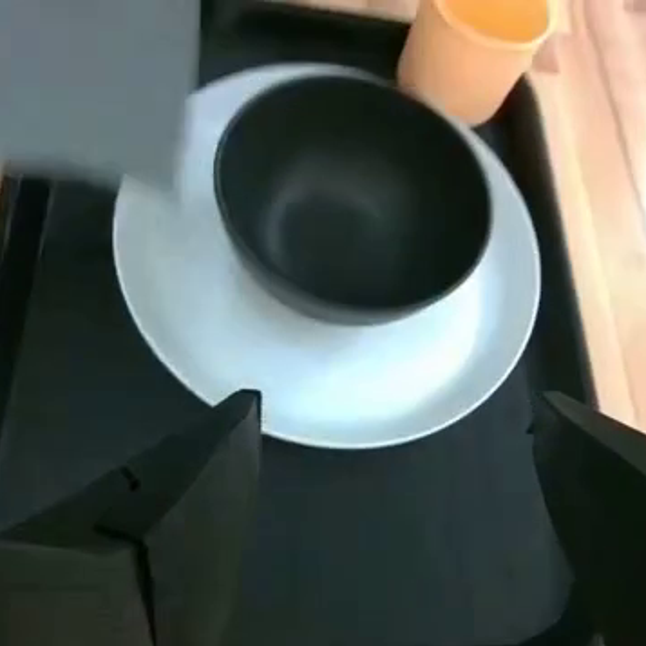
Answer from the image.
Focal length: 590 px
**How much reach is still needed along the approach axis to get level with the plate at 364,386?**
0.220 meters in the pointing direction.

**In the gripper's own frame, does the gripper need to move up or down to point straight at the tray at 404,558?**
It's down.

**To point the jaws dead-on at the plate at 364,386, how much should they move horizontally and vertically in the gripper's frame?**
You'd move 0.006 meters left and 0.102 meters down.

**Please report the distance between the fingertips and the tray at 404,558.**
It measures 0.243 meters.

